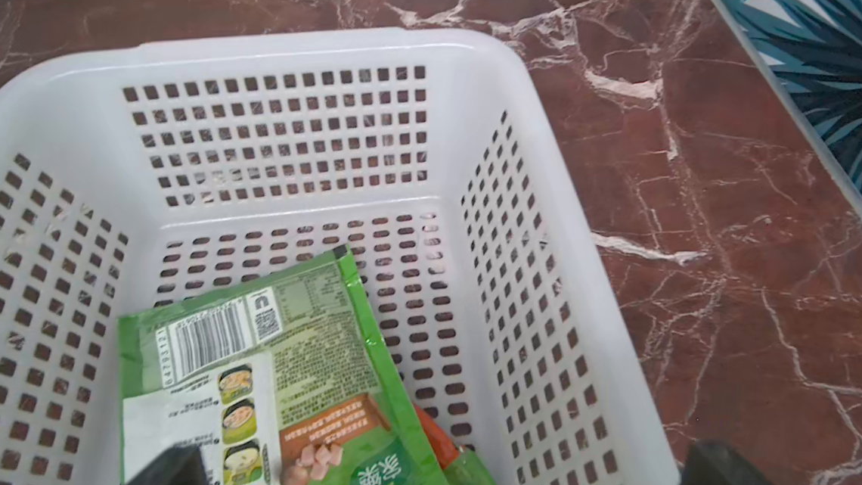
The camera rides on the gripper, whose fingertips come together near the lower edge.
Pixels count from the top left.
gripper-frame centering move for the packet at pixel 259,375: left: 3.6 in, down: 4.2 in
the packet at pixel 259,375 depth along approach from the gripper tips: 4.8 in
